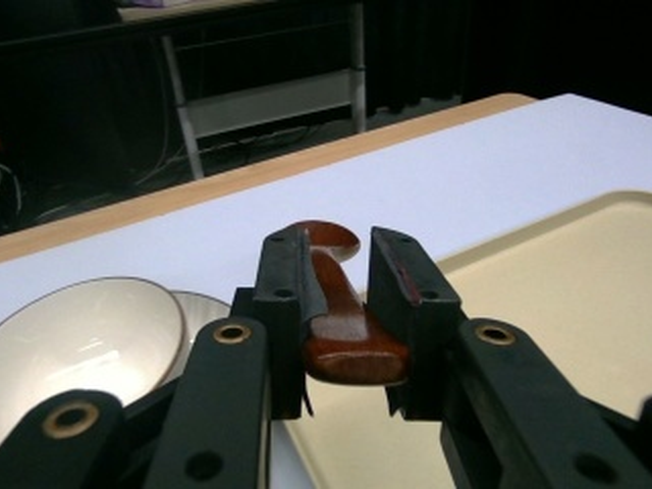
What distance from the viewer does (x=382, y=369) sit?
81mm

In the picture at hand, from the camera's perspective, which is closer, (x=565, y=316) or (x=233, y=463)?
(x=233, y=463)

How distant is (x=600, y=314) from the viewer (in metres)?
0.357

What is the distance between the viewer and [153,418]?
0.065 meters

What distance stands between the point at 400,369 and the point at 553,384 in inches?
1.02

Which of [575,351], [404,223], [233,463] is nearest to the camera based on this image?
[233,463]

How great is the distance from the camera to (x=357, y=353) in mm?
81

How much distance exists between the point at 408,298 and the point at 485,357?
17 millimetres

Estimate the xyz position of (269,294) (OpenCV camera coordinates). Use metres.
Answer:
(-0.010, 0.009, 0.081)

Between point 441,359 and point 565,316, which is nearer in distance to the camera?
point 441,359

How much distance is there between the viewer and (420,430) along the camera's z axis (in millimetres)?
280

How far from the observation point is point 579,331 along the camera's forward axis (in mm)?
345

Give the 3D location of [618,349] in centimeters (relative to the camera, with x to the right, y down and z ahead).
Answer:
(20.8, 7.5, 33.0)

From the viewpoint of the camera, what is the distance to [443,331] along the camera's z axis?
80mm

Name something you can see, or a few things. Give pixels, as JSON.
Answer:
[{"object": "bowl", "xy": [68, 347]}, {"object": "tray", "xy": [598, 296]}]

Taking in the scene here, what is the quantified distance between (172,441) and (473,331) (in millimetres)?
50

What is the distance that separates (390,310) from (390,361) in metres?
0.011

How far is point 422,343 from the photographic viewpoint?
0.080 m
